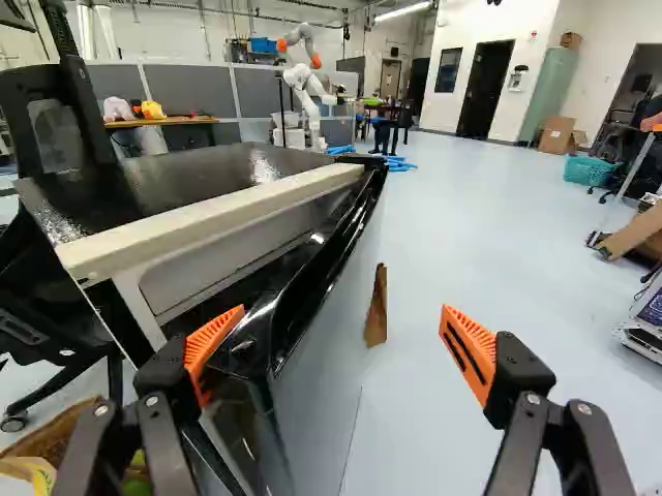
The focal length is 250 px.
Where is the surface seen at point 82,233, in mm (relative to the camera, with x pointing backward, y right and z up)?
(-216, -234, 24)

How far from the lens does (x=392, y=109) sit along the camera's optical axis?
5.03m

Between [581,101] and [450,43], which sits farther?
[450,43]

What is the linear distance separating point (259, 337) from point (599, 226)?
3112mm

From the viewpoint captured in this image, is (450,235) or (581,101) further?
(581,101)

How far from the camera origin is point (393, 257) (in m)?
1.63

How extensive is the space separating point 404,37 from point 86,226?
8906 mm

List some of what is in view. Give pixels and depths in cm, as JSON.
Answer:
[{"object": "rough brown board", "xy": [378, 311], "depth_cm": 101.1}, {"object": "fridge", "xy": [218, 176], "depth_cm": 37.3}]

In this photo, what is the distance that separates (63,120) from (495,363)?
0.86 meters

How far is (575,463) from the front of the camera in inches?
3.57

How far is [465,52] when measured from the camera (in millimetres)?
5555

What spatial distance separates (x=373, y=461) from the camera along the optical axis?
2.309 ft

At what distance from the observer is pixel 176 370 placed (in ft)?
0.36

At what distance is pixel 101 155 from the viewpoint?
0.59m

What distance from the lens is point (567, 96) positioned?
469.8cm

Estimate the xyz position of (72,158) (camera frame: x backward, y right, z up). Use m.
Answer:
(-0.540, -0.613, 0.230)

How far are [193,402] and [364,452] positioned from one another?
2.613ft
